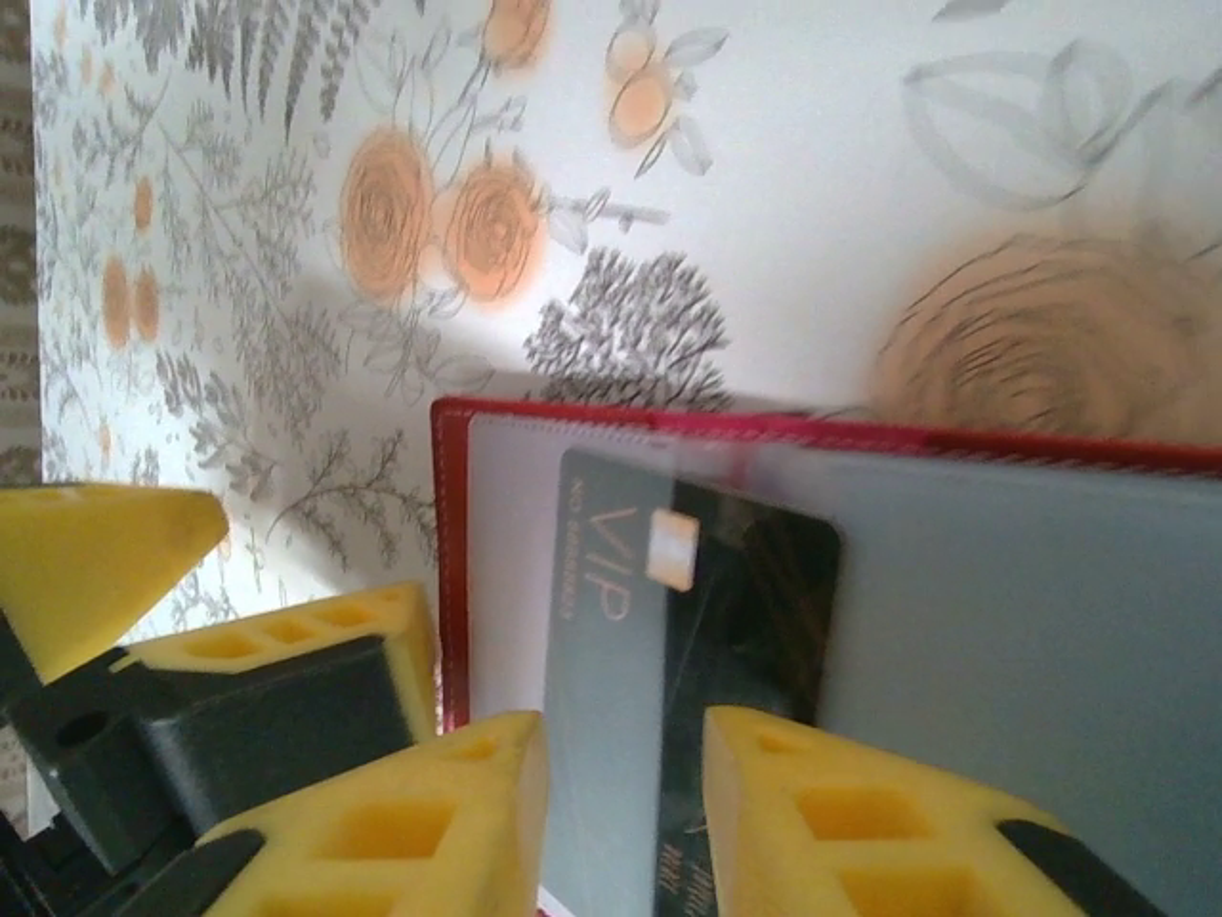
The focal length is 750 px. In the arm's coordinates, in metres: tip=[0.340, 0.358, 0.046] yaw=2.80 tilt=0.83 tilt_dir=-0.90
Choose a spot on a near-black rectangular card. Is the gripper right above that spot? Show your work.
Near-black rectangular card: pixel (755, 574)
Going straight down, the gripper lands at: (735, 690)
Offset right in the image ≈ 0.004 m
Offset up in the image ≈ 0.017 m
Image right, in the arm's axes = (cos(yaw), sin(yaw)) = (cos(2.80), sin(2.80)) = (-0.942, 0.335)
Image up, in the arm's axes = (-sin(yaw), cos(yaw)) = (-0.335, -0.942)
Move = offset right × image right + offset up × image up = 0.004 × (-0.942, 0.335) + 0.017 × (-0.335, -0.942) = (-0.009, -0.015) m
Target = tip + move = (0.340, 0.358) + (-0.009, -0.015) = (0.331, 0.343) m
Length of the move = √((-0.009)² + (-0.015)²) = 0.017 m
Lined up (within 0.02 m)? 0.017 < 0.02, so yes
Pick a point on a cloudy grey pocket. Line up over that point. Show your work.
Cloudy grey pocket: pixel (1032, 650)
Going straight down, the gripper lands at: (735, 690)
Offset right in the image ≈ 0.040 m
Offset up in the image ≈ 0.013 m
Image right, in the arm's axes = (cos(yaw), sin(yaw)) = (cos(2.80), sin(2.80)) = (-0.942, 0.335)
Image up, in the arm's axes = (-sin(yaw), cos(yaw)) = (-0.335, -0.942)
Move = offset right × image right + offset up × image up = 0.040 × (-0.942, 0.335) + 0.013 × (-0.335, -0.942) = (-0.042, 0.001) m
Target = tip + move = (0.340, 0.358) + (-0.042, 0.001) = (0.298, 0.359) m
Length of the move = √((-0.042)² + 0.001²) = 0.042 m
Lined up before moving (within 0.02 m)? 0.042 ≥ 0.02, so no
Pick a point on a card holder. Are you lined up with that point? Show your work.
Card holder: pixel (451, 574)
Going straight down, the gripper lands at: (735, 690)
Offset right in the image ≈ -0.074 m
Offset up in the image ≈ 0.009 m
Image right, in the arm's axes = (cos(yaw), sin(yaw)) = (cos(2.80), sin(2.80)) = (-0.942, 0.335)
Image up, in the arm's axes = (-sin(yaw), cos(yaw)) = (-0.335, -0.942)
Move = offset right × image right + offset up × image up = -0.074 × (-0.942, 0.335) + 0.009 × (-0.335, -0.942) = (0.067, -0.033) m
Target = tip + move = (0.340, 0.358) + (0.067, -0.033) = (0.407, 0.325) m
Length of the move = √(0.067² + (-0.033)²) = 0.075 m
Lined up (within 0.02 m)? 0.075 ≥ 0.02, so no
